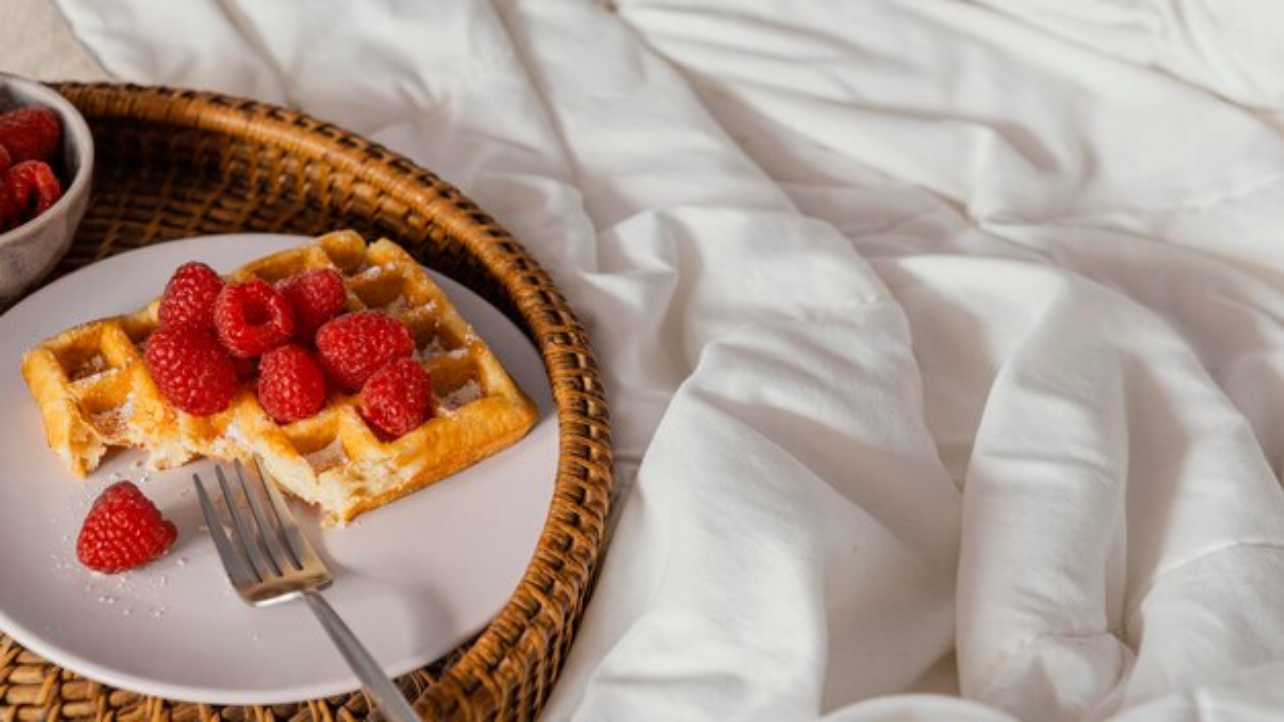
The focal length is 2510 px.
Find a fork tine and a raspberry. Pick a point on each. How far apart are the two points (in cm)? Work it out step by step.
Fork tine: at (245, 530), depth: about 67.6 cm
Raspberry: at (124, 530), depth: about 66.5 cm
Offset across the image: about 3.0 cm
Depth offset = 67.6 - 66.5 = 1.1 cm
Total distance = sqrt(offset across the image^2 + depth offset^2) = sqrt(3.0^2 + 1.1^2) = 3.2 cm
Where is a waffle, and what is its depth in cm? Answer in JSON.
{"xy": [306, 450], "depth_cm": 69.8}
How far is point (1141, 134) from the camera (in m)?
0.871
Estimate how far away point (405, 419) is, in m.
0.694
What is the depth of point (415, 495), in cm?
70.5
